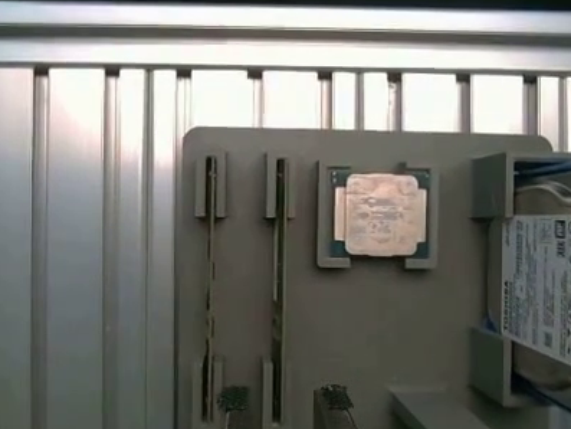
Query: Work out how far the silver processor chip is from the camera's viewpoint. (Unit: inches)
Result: 11.8 inches
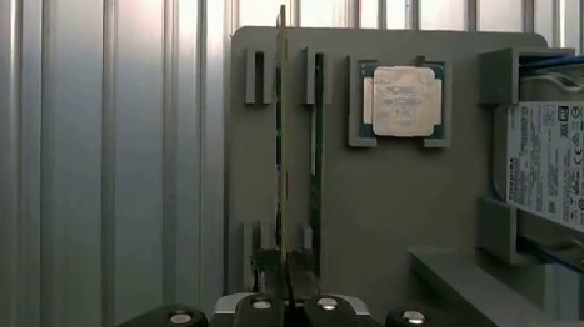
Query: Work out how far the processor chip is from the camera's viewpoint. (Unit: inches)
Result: 12.0 inches
